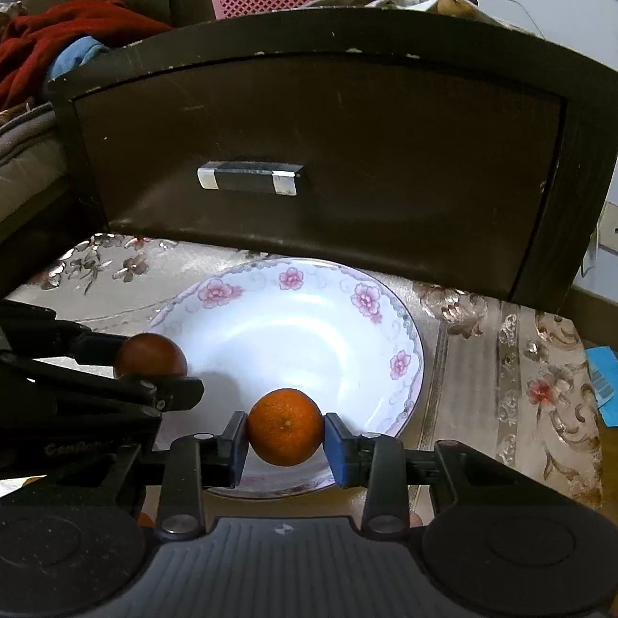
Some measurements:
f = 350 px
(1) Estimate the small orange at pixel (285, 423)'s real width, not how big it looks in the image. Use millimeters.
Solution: approx. 30 millimeters
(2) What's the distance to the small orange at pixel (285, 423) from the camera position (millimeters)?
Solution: approx. 131 millimeters
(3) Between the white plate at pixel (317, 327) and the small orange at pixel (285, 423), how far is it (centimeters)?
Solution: approx. 12.4 centimeters
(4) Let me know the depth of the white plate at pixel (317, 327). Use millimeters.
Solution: approx. 246 millimeters
